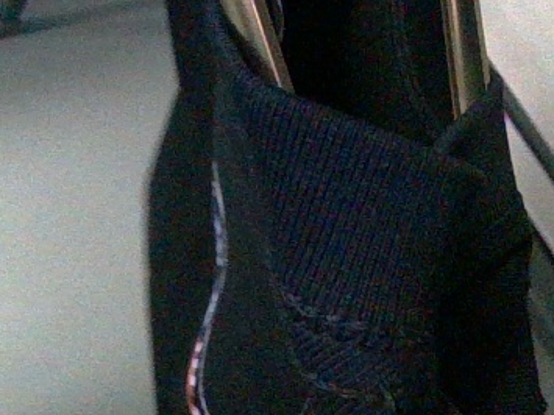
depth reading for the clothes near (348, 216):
7 cm.
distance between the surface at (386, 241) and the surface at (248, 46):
3 cm.
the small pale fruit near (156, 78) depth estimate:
Not in this picture.
